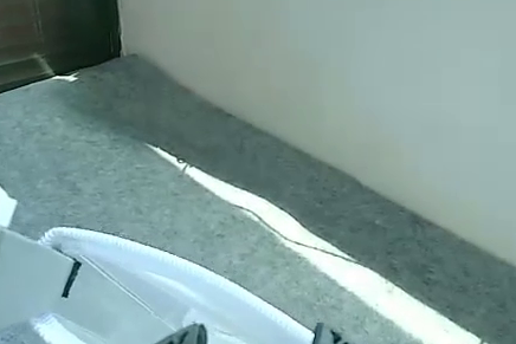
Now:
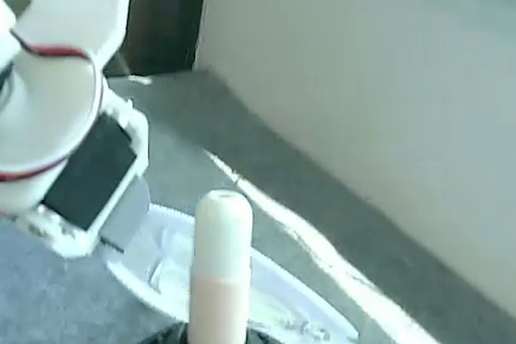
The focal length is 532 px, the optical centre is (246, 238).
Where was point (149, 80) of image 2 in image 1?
[75, 77]
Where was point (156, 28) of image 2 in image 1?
[71, 20]
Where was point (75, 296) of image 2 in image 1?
[21, 335]
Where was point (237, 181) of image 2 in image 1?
[184, 170]
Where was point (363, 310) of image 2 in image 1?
[339, 284]
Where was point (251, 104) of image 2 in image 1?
[188, 82]
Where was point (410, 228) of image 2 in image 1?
[375, 185]
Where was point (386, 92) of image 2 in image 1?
[323, 44]
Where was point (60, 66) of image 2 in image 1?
out of view
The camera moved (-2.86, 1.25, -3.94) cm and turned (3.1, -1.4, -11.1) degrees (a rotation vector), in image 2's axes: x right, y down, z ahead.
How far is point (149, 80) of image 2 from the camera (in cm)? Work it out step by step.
Match in image 1: (75, 77)
Lens distortion: small
With the camera's turn undone = (75, 77) rotated by (-3.1, 1.4, 11.1) degrees = (122, 81)
Shift in x = 122 - 149 = -27 px
Pixels from centre = 122 - 246 = -124 px
Depth = (focal length * move right - pixels from centre * move ahead) / shift = (532 * (-2.86) - (-124) * (-3.94)) / (-27) = (-1521.52 - 488.56) / (-27) = -2010.08 / (-27) = 74.4 cm
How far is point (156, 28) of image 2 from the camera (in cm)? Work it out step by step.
Match in image 1: (71, 20)
Lens distortion: small
With the camera's turn undone = (71, 20) rotated by (-3.1, 1.4, 11.1) degrees = (130, 27)
Shift in x = 130 - 156 = -26 px
Pixels from centre = 130 - 246 = -116 px
Depth = (focal length * move right - pixels from centre * move ahead) / shift = (532 * (-2.86) - (-116) * (-3.94)) / (-26) = (-1521.52 - 457.04) / (-26) = -1978.56 / (-26) = 76.1 cm
